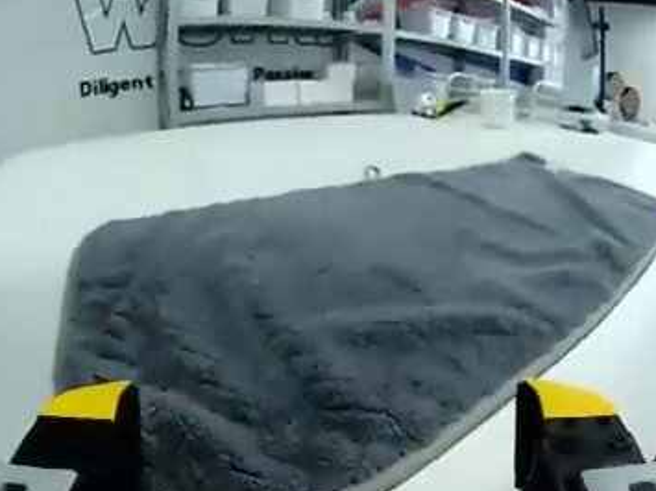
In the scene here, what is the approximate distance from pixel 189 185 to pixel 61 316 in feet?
0.989

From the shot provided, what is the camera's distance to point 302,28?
2.730m

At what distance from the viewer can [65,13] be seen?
1813mm

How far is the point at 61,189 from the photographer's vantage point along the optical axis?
481mm

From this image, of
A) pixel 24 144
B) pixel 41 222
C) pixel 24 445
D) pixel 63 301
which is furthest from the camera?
pixel 24 144

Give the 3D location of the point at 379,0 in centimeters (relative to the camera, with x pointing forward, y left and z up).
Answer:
(291.8, -45.8, 211.8)

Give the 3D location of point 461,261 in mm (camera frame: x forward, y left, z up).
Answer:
(282, -99, -13)

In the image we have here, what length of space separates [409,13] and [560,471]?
351.6 cm

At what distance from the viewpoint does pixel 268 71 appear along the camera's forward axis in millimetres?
2771

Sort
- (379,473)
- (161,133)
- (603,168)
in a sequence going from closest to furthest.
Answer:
(379,473), (603,168), (161,133)

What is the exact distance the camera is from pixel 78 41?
6.403 feet

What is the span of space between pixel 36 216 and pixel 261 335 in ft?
1.217

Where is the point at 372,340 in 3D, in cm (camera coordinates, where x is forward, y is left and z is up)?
(19.8, -2.3, -4.9)

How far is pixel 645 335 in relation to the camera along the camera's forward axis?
190 mm

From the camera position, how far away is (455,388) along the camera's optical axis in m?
0.167

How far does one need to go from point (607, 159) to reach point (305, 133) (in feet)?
2.468

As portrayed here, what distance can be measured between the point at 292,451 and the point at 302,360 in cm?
5.3

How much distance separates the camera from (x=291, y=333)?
0.204 meters

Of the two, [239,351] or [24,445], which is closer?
[24,445]

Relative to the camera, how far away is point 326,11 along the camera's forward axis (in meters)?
2.825

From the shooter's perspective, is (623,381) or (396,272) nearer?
(623,381)

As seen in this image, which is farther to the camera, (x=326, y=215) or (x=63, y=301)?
(x=326, y=215)

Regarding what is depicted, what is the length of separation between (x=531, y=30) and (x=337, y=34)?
3067 millimetres
